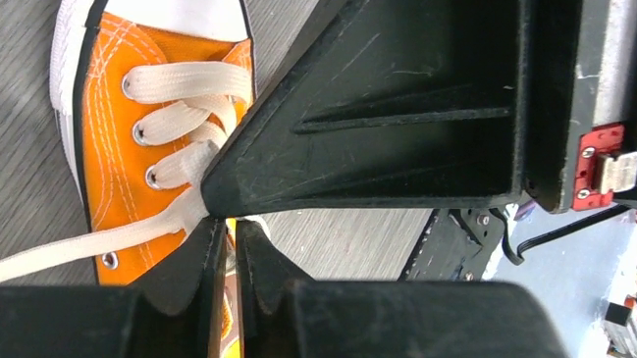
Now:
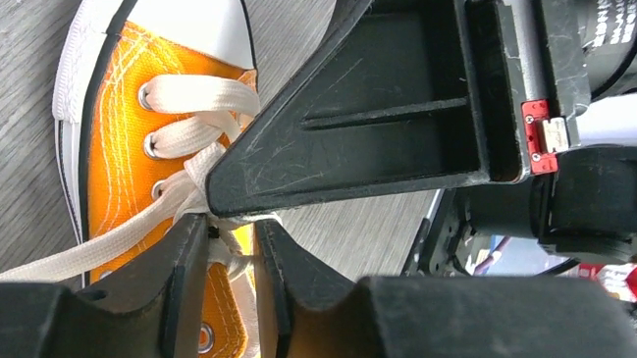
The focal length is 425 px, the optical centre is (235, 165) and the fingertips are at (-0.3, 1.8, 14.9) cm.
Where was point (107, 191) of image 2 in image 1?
[100, 179]
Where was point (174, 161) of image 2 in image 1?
[162, 147]
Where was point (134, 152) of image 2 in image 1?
[123, 140]
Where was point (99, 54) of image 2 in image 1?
[81, 48]
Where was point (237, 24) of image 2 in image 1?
out of view
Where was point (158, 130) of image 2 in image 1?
[144, 118]
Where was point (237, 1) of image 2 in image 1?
out of view
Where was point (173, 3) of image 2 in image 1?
out of view
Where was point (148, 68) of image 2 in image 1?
[128, 58]
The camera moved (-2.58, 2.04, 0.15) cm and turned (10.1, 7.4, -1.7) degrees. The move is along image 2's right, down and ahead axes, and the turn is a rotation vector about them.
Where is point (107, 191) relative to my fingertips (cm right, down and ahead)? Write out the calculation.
Same point in image 1: (100, 179)
Lens distortion: small
With the camera's turn undone = (100, 179) rotated by (-10.1, -7.4, 1.7) degrees = (31, 253)
Disparity in x = 31 - 107 = -76 px
Pixels from centre = 31 - 235 = -204 px
Depth = (focal length · move right - pixels from centre · move ahead) / disparity = (425 · (-2.58) - (-204) · 0.15) / (-76) = (-1096.5 - (-30.6)) / (-76) = -1065.9 / (-76) = 14.0 cm
Right of the camera = (x - centre x) · depth / focal length = (107 - 235) · 14.0 / 425 = -4.2 cm
Down from the camera = (y - centre y) · depth / focal length = (191 - 165) · 14.0 / 425 = 0.9 cm
From the fingertips = (right, down, depth) - fingertips = (-4.2, 0.9, 14.0) - (-0.3, 1.8, 14.9) = (-3.9, -0.9, -0.9) cm
Between the fingers? maybe
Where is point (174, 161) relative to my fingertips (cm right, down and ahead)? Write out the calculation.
Same point in image 1: (162, 147)
Lens distortion: small
With the camera's turn undone = (162, 147) rotated by (-10.1, -7.4, 1.7) degrees = (102, 220)
Disparity in x = 102 - 174 = -72 px
Pixels from centre = 102 - 235 = -133 px
Depth = (focal length · move right - pixels from centre · move ahead) / disparity = (425 · (-2.58) - (-133) · 0.15) / (-72) = (-1096.5 - (-19.95)) / (-72) = -1076.55 / (-72) = 15.0 cm
Right of the camera = (x - centre x) · depth / focal length = (174 - 235) · 15.0 / 425 = -2.2 cm
Down from the camera = (y - centre y) · depth / focal length = (161 - 165) · 15.0 / 425 = -0.1 cm
From the fingertips = (right, down, depth) - fingertips = (-2.2, -0.1, 15.0) - (-0.3, 1.8, 14.9) = (-1.9, -1.9, 0.1) cm
Between the fingers? no
